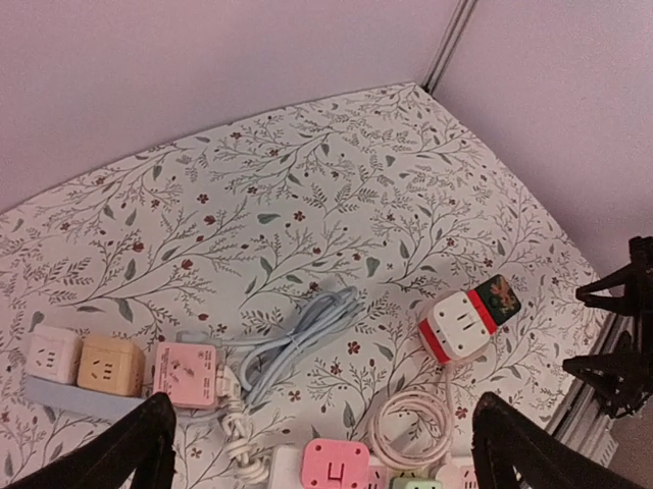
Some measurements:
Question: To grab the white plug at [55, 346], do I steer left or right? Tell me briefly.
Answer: Left, as far as I can tell.

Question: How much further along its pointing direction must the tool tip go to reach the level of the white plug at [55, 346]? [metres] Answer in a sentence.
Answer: It's 0.140 m.

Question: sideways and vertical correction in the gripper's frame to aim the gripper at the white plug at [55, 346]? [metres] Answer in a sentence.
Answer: Move 0.277 m to the left and 0.129 m down.

